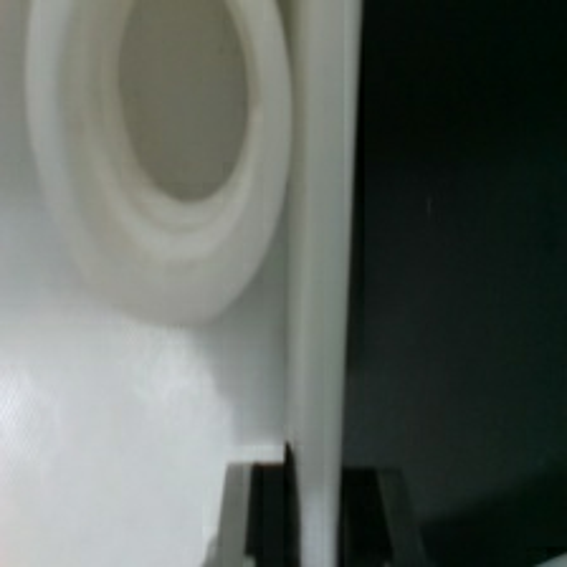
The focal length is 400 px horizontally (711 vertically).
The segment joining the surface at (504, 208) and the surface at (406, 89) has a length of 3 centimetres.
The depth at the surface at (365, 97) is 8 centimetres.
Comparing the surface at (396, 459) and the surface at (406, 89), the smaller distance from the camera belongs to the surface at (406, 89).
